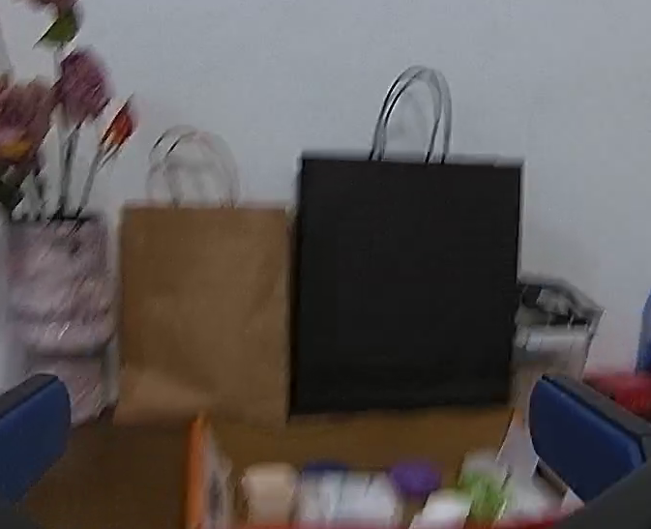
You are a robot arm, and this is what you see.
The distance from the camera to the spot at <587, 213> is 36.8 inches.
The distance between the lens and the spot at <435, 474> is 27.0 inches.
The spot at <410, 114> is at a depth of 35.0 inches.
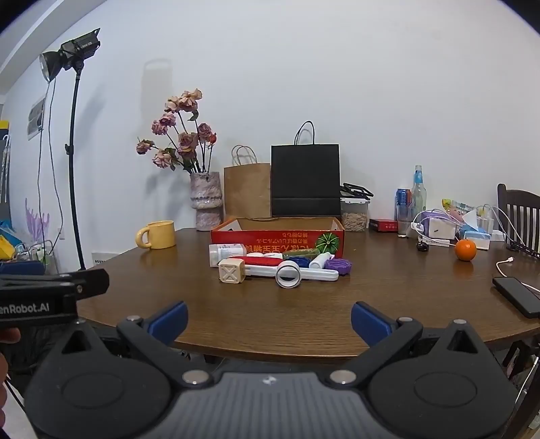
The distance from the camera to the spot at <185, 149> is 33.2 inches.
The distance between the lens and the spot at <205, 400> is 1.8 inches.
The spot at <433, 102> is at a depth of 31.1 inches.
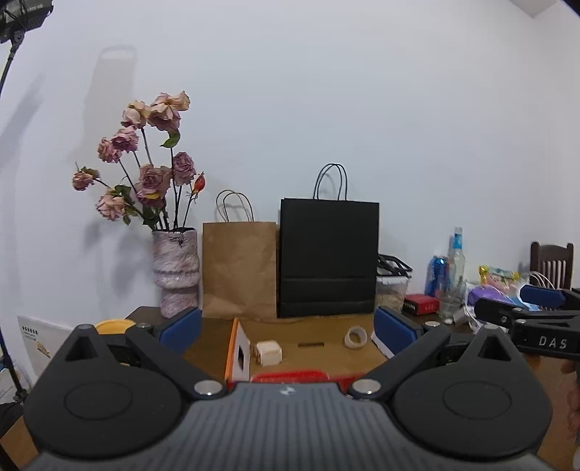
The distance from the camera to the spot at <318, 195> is 30.1 inches.
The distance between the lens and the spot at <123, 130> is 18.4 inches.
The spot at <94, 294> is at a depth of 29.5 inches.
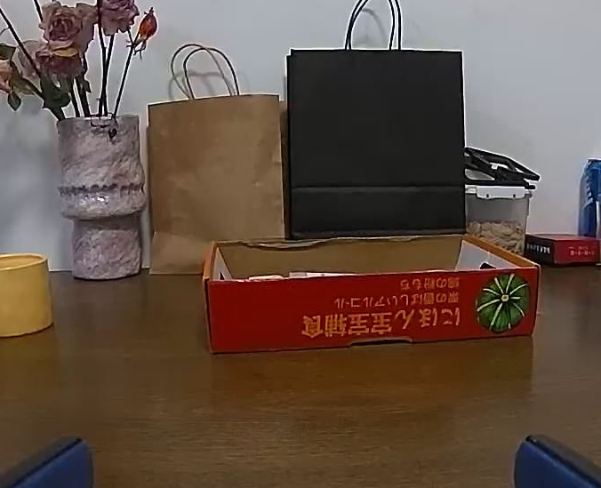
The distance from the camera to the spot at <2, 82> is 32.1 inches.
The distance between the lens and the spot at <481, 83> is 40.8 inches.
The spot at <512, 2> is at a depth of 40.0 inches.
